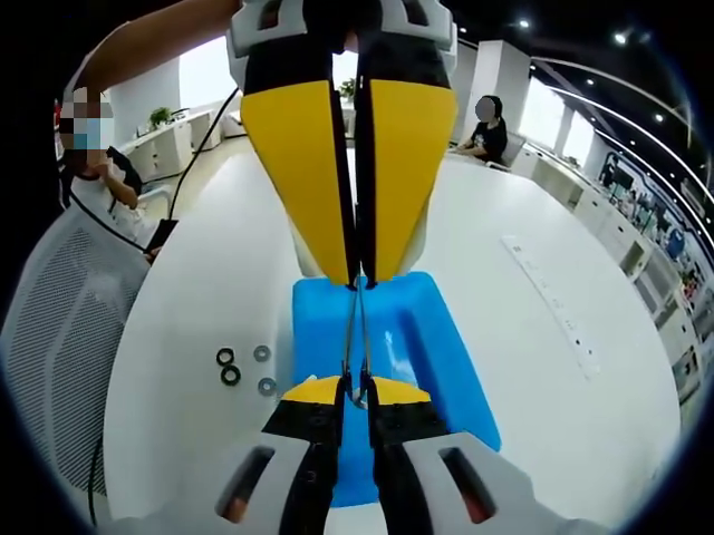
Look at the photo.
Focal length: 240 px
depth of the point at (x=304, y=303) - 0.19 metres.
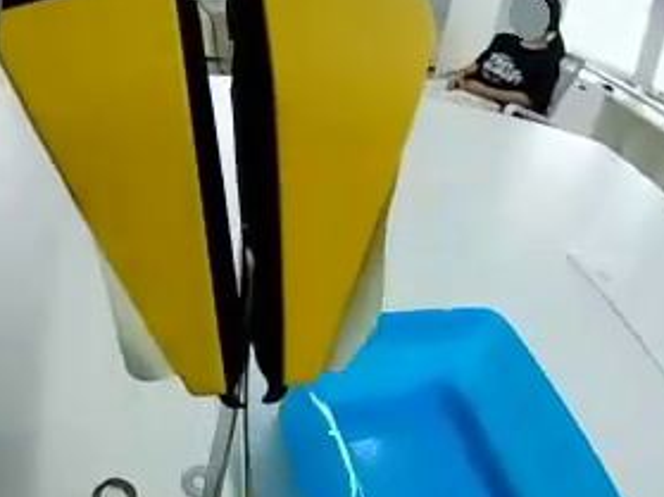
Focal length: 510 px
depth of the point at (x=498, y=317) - 0.25 metres.
